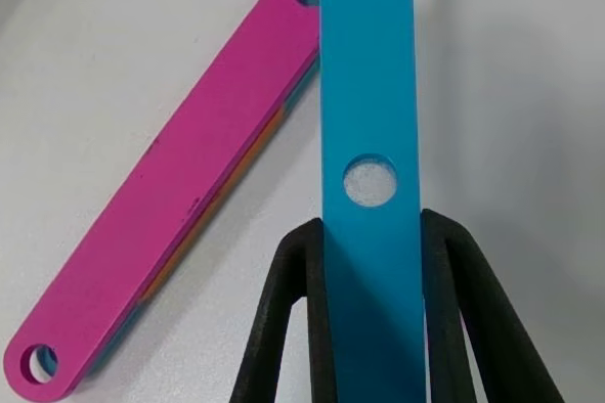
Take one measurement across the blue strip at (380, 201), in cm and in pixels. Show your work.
Physical span ≈ 1.8 cm
Opposite edges: (322, 203), (418, 200)
Span in the image = √((418 - 322)² + (203 - 200)²) = 96 px
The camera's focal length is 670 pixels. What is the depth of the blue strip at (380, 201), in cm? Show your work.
Depth = focal length · physical span / span in the image = 670 · 1.8 / 96 = 12.6 cm
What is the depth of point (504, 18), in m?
0.164
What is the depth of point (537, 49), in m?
0.162
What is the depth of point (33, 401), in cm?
15.9
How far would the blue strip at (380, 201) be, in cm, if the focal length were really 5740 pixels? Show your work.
Depth = focal length · physical span / span in the image = 5740 · 1.8 / 96 = 107.6 cm
